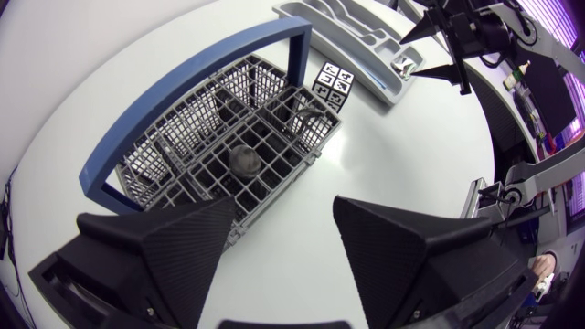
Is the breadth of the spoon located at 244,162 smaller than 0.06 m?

yep

